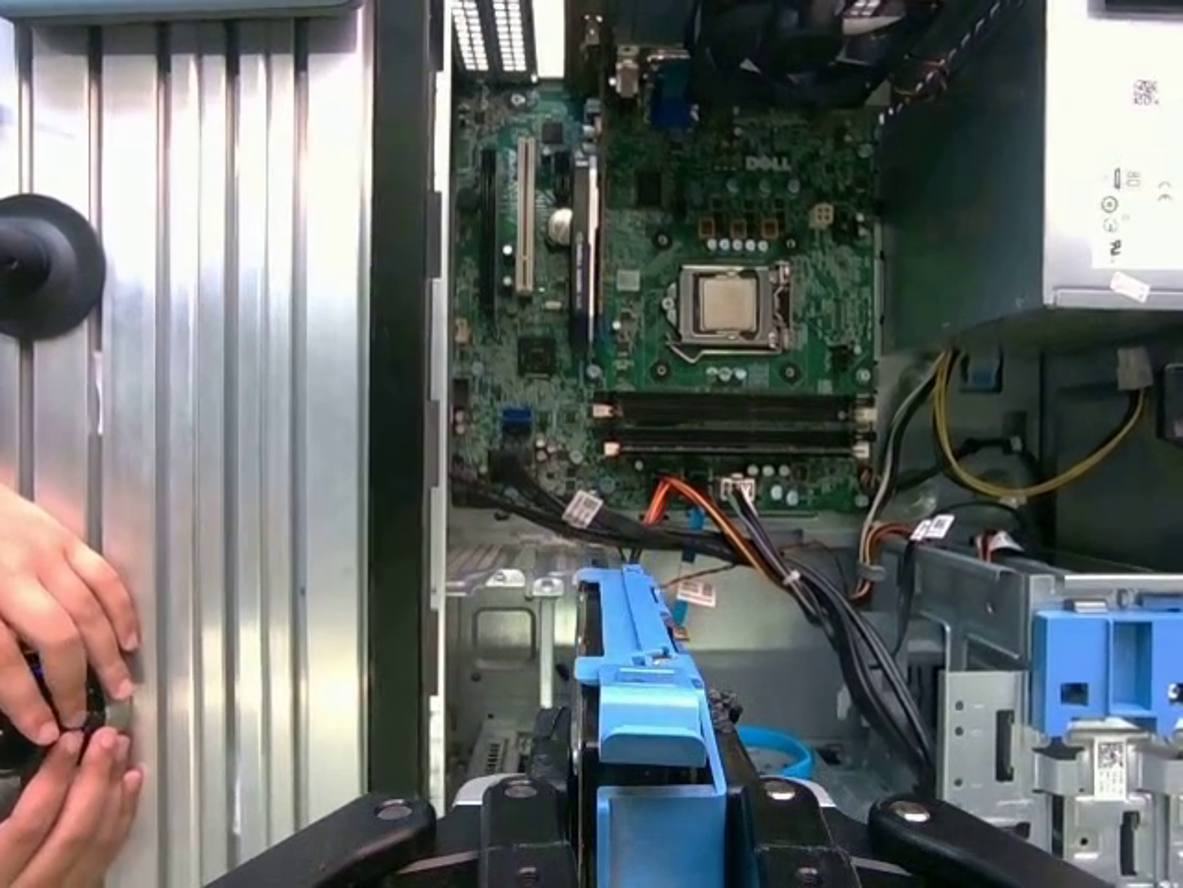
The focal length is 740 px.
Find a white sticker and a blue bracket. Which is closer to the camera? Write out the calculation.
White sticker: at (585, 504), depth ≈ 34.6 cm
Blue bracket: at (1098, 665), depth ≈ 27.3 cm
Depths: 27.3 < 34.6
Closer to the camera: blue bracket
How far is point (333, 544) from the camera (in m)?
0.432
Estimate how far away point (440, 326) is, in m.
0.269
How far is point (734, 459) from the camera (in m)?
0.416
